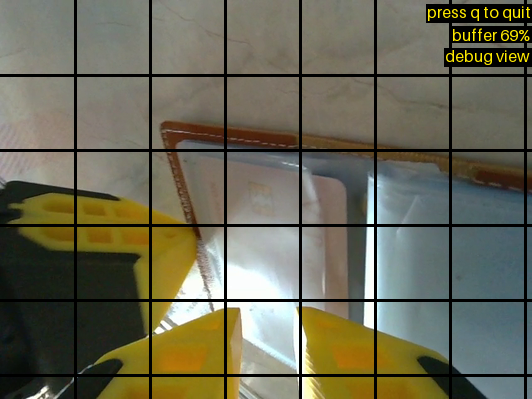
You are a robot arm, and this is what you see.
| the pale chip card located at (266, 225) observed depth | 111 mm |
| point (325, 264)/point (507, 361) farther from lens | Point (325, 264) |
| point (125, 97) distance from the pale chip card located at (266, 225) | 83 mm |
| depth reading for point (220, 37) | 92 mm |
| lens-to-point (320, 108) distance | 83 mm |
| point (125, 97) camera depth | 137 mm |
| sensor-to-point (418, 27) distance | 62 mm |
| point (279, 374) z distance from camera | 173 mm |
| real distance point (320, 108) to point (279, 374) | 147 mm |
